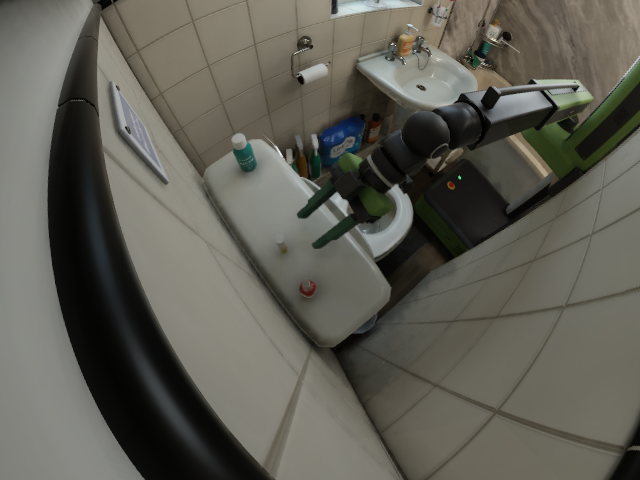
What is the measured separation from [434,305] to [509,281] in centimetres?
34.1

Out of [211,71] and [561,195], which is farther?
[211,71]

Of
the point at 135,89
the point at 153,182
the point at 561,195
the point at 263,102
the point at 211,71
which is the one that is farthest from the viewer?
the point at 263,102

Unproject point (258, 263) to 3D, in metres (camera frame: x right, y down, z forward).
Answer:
(-0.121, 0.046, 0.491)

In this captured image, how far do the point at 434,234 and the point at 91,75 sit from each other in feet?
4.985

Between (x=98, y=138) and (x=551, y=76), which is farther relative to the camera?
(x=551, y=76)

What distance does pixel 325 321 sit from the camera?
0.454 m

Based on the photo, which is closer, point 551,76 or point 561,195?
point 561,195

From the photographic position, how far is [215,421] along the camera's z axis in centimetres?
4.0

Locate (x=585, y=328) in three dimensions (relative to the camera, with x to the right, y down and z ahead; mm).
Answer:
(262, 87, 141)

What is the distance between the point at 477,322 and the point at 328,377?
28.1 centimetres

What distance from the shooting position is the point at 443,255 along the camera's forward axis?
1428 mm

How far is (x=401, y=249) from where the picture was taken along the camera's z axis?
1429 mm

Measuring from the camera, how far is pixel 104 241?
0.045m

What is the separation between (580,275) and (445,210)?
109.2cm

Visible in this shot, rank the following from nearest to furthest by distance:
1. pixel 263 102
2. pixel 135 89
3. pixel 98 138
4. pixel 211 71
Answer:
pixel 98 138 → pixel 135 89 → pixel 211 71 → pixel 263 102

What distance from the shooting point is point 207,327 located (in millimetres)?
99

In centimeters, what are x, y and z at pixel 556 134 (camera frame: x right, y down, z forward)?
(75.9, -33.8, 51.4)

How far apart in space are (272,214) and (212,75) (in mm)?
474

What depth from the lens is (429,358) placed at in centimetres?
41.6

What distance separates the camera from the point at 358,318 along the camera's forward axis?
0.456m

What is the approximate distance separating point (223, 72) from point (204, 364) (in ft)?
2.575

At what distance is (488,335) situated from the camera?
313 mm
